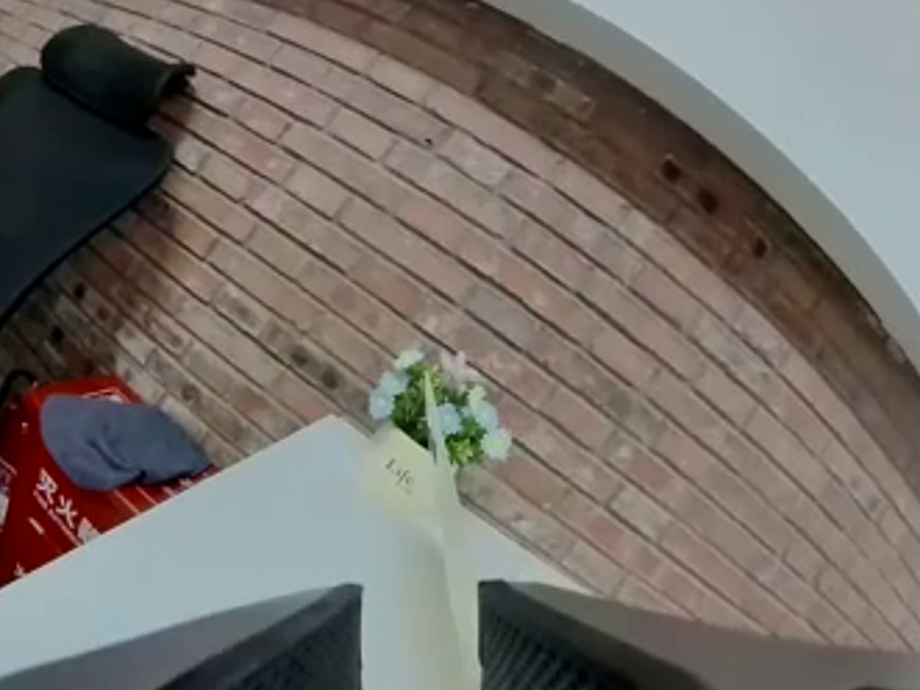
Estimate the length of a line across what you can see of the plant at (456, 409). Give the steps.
True span ≈ 17.1 cm
Endpoints: (391, 371), (513, 443)
Apparent span = sqrt((513 - 391)^2 + (443 - 371)^2) = 142 px
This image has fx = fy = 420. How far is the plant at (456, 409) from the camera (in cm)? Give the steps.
Depth = focal length * true span / apparent span = 420 * 17.1 / 142 = 50.6 cm
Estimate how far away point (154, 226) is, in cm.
69.8
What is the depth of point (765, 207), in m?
0.546
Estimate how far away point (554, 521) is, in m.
0.646
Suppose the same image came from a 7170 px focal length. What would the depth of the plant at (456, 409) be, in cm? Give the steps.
Depth = focal length * true span / apparent span = 7170 * 17.1 / 142 = 863.4 cm
